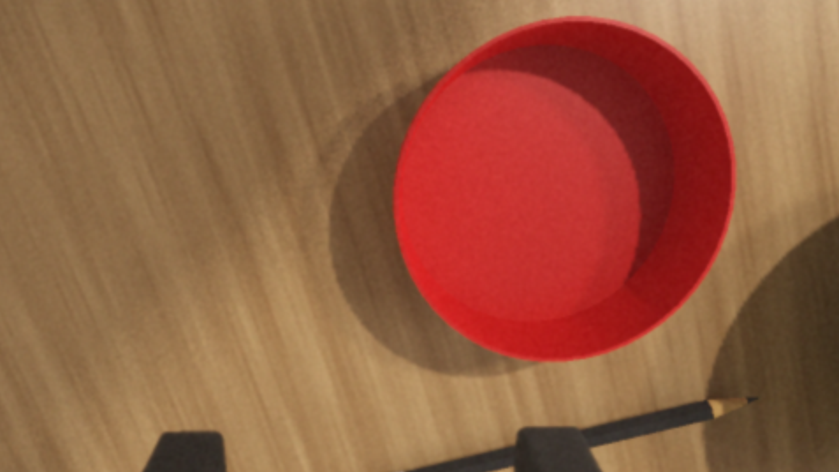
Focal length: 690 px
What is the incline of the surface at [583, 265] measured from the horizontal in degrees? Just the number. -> 0
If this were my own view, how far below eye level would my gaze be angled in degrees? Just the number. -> 79
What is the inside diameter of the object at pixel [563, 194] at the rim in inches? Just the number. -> 3.4
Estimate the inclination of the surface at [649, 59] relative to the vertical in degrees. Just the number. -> 5
